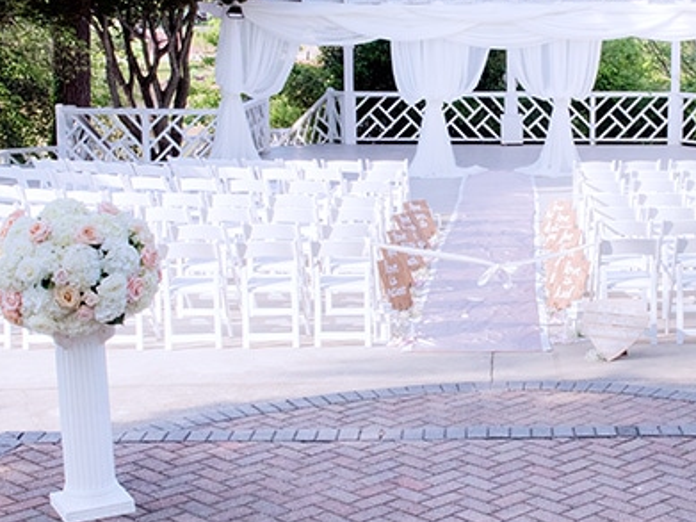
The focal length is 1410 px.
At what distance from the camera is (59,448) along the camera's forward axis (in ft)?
23.8

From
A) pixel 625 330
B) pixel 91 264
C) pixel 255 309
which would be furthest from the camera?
pixel 255 309

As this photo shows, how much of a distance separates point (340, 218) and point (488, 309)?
1.32 meters

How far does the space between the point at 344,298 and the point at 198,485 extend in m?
5.10

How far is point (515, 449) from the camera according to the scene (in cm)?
697

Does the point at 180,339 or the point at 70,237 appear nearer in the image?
the point at 70,237

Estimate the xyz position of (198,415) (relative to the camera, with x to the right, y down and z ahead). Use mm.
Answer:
(-807, 842, 7776)

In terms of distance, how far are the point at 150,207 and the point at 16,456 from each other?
12.4ft

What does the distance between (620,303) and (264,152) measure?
12535 millimetres

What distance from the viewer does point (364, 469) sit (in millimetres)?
6720

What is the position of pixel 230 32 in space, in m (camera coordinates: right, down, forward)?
(-1.63, -3.19, 19.82)

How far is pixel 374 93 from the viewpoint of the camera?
23000 mm

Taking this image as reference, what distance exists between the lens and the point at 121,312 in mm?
5843

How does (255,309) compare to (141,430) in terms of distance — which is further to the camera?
(255,309)

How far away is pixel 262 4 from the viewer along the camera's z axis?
64.5 ft

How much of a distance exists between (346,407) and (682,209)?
3.81m

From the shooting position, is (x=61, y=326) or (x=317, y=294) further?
(x=317, y=294)

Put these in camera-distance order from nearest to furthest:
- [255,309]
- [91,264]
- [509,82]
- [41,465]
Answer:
[91,264], [41,465], [255,309], [509,82]

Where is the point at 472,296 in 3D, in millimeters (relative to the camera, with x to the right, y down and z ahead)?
(986, 281, 11074)

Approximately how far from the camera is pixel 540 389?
27.1ft

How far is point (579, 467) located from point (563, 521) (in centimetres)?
74

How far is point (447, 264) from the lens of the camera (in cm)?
1247

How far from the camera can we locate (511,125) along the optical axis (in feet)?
74.8
